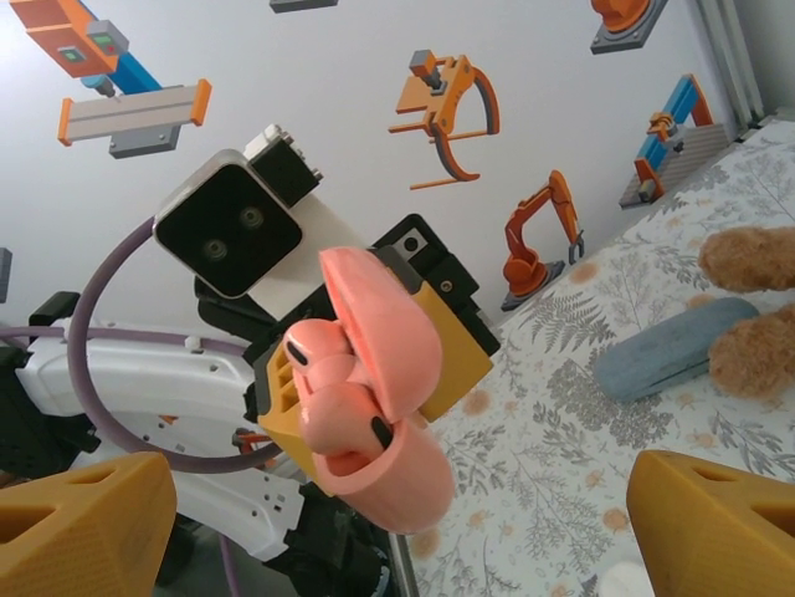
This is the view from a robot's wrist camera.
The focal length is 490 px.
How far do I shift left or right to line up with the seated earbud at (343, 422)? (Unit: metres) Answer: The left/right displacement of the seated earbud at (343, 422) relative to the tool tip is 0.012m left.
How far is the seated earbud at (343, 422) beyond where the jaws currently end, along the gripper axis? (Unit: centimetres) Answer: The approach-axis offset between the TCP and the seated earbud at (343, 422) is 0.7cm.
